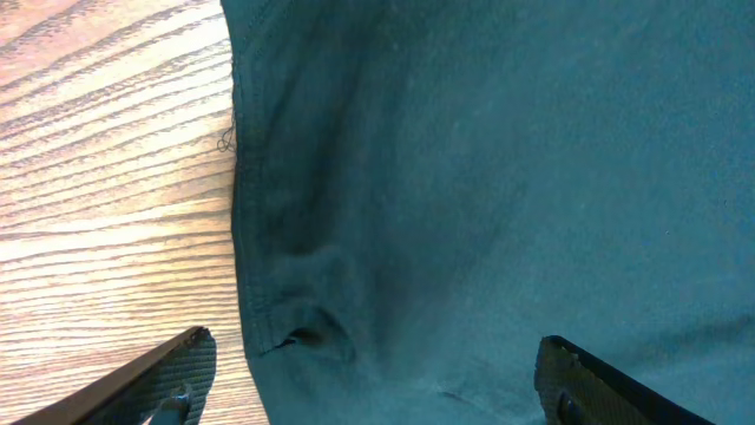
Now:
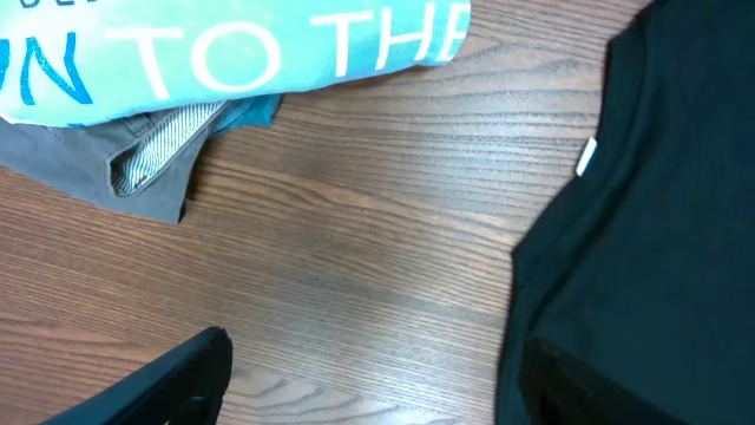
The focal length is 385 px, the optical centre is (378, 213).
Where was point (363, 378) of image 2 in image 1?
out of view
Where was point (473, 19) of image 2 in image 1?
out of view
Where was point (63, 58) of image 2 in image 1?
out of view
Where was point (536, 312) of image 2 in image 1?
[332, 300]
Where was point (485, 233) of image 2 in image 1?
[202, 225]
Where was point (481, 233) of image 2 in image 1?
[197, 227]
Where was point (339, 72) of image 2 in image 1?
out of view
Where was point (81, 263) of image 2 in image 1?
out of view
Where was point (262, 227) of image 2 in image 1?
out of view
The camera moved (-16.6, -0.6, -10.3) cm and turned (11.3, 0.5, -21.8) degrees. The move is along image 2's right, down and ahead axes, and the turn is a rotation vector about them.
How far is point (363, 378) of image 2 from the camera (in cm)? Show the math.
In image 1: out of view, so can't triangulate
Depth by eye ≈ 30.3 cm
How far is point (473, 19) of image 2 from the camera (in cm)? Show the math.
In image 1: out of view, so can't triangulate
Depth by eye ≈ 26.1 cm
